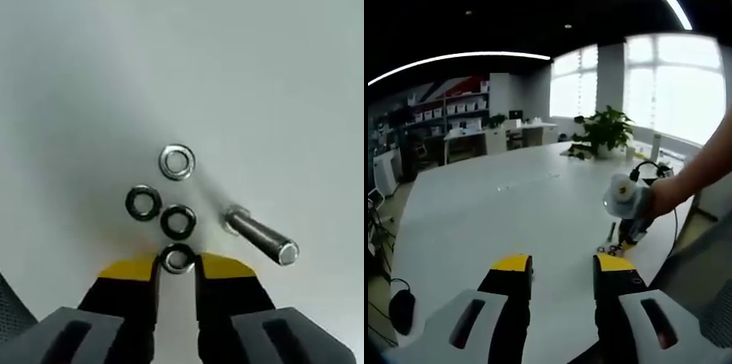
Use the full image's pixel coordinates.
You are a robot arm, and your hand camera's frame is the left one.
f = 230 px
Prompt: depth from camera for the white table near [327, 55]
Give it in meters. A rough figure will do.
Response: 0.13 m

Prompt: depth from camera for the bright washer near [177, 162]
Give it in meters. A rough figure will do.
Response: 0.12 m

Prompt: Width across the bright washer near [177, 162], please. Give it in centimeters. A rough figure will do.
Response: 2 cm

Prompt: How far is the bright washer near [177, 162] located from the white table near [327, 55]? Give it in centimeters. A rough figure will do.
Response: 14 cm

